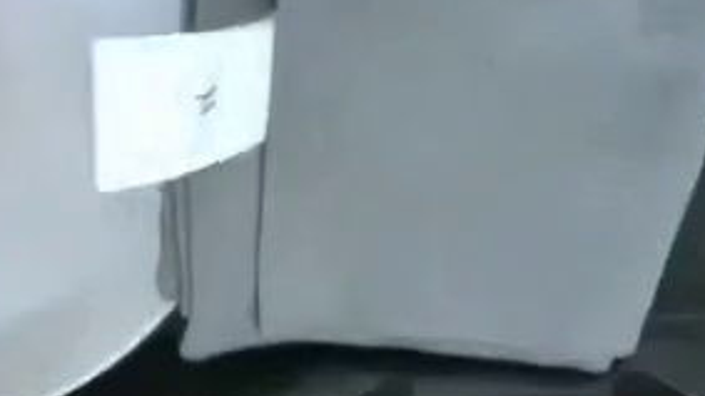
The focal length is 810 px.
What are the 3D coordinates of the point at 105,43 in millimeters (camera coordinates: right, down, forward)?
(-47, -29, 168)

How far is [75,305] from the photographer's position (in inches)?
7.79

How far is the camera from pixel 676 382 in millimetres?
246

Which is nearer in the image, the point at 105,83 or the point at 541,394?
the point at 105,83

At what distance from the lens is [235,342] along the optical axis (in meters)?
0.232

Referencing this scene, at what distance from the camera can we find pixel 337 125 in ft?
0.662

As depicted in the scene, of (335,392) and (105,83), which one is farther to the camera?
(335,392)

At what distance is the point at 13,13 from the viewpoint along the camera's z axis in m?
0.174

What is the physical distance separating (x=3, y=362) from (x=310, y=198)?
0.081m

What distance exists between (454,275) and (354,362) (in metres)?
0.044

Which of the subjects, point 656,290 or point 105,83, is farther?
point 656,290

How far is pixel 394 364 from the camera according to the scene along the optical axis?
245mm

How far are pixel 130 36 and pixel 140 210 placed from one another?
0.127ft

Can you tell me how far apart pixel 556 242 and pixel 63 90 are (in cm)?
12.7

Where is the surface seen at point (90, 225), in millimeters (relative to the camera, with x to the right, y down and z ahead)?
(-59, 7, 194)

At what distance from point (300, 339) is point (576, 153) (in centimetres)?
9.5

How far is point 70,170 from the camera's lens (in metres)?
0.189

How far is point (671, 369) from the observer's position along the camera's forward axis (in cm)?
24.7

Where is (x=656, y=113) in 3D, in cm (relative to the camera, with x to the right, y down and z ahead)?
(7.6, -2.1, 19.7)

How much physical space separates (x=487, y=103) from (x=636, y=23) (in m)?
0.039

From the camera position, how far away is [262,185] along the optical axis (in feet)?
0.688
